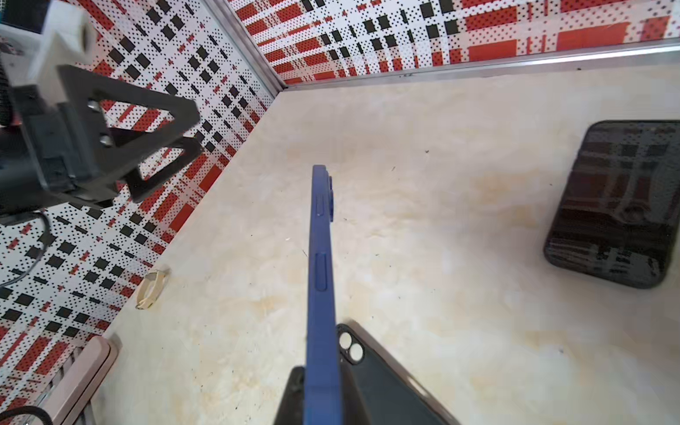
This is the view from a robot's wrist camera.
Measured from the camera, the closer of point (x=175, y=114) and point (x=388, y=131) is point (x=175, y=114).
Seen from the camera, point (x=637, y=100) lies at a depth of 0.31 meters.
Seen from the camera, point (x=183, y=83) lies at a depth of 0.65 meters.
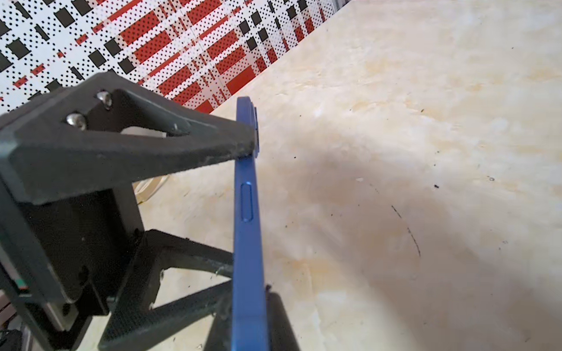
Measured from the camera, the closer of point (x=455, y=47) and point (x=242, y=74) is point (x=455, y=47).
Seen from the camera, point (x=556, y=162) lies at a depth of 0.24 meters.
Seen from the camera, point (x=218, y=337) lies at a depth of 0.07 meters.
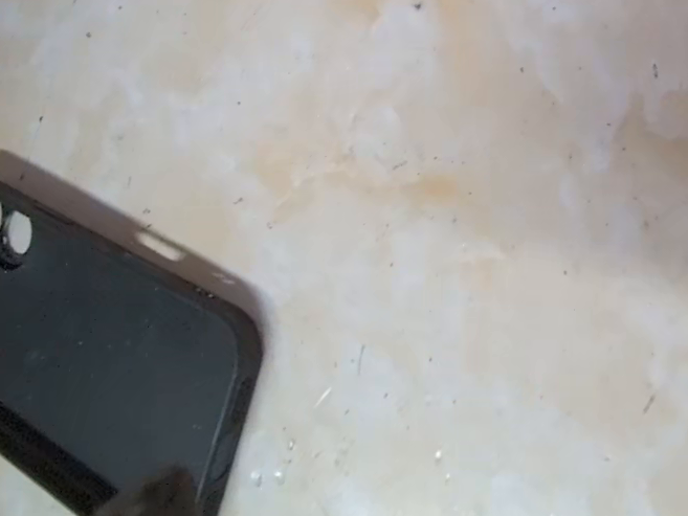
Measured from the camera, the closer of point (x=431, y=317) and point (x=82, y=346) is point (x=431, y=317).
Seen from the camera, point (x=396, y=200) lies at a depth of 0.20 meters.
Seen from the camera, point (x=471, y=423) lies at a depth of 0.19 meters.
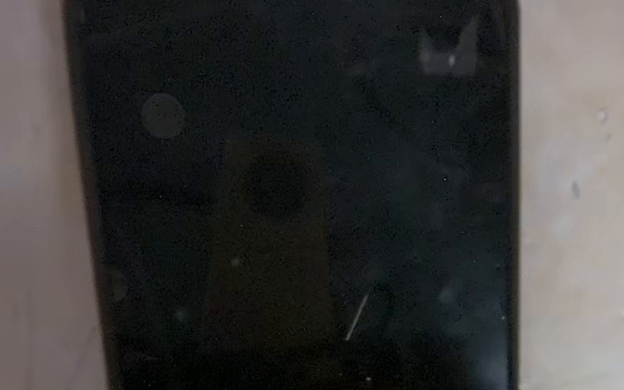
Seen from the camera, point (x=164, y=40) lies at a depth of 0.10 meters.
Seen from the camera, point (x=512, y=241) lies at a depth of 0.10 meters.
